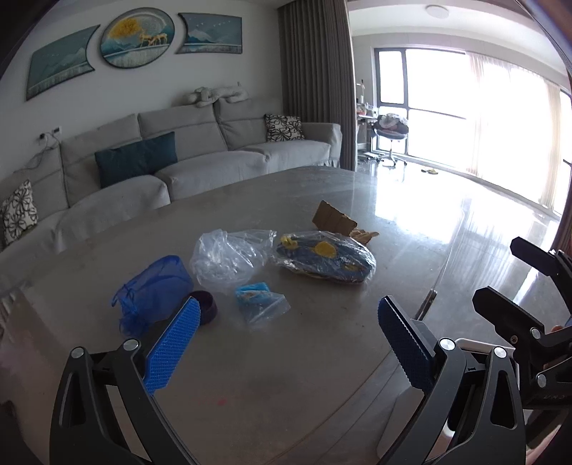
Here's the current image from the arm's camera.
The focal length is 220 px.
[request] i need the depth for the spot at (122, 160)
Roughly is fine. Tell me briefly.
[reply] About 1114 mm.
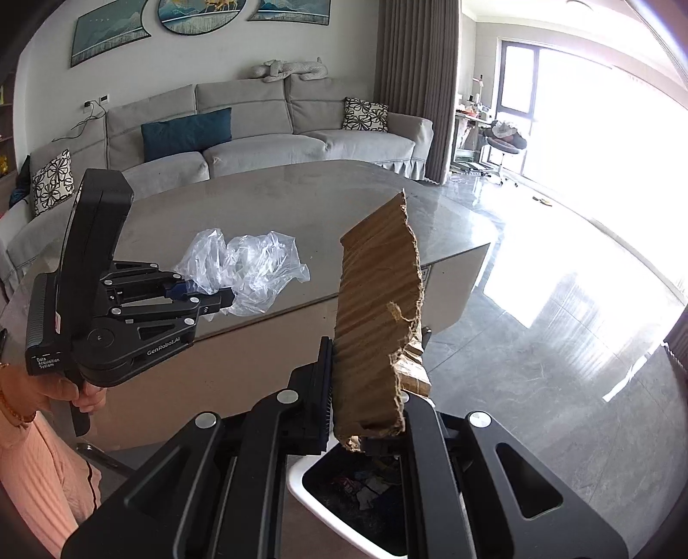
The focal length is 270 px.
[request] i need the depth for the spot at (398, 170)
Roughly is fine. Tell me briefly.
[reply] About 1816 mm.
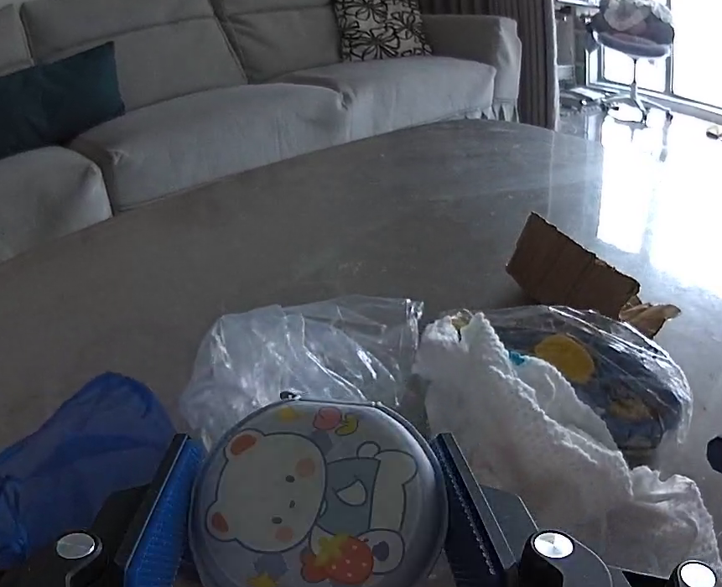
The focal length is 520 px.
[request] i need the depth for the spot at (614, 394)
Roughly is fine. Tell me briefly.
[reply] About 226 mm.
